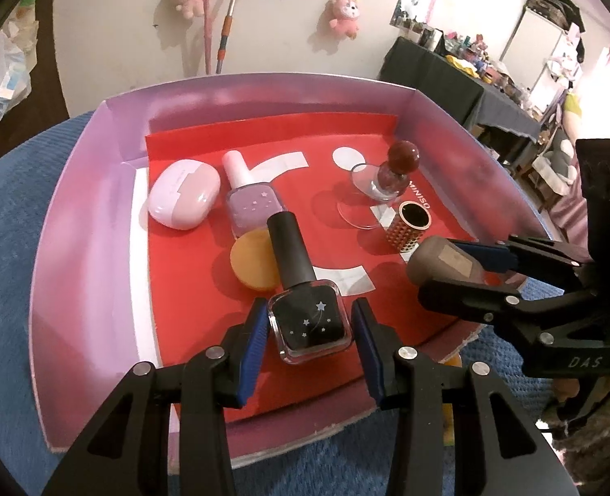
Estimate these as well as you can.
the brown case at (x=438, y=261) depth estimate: 11.9 centimetres
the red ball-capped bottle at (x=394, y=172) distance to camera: 18.1 centimetres
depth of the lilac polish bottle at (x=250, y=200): 15.4 centimetres
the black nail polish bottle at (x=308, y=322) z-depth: 10.5 centimetres
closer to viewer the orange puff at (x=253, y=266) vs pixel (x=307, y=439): pixel (x=307, y=439)
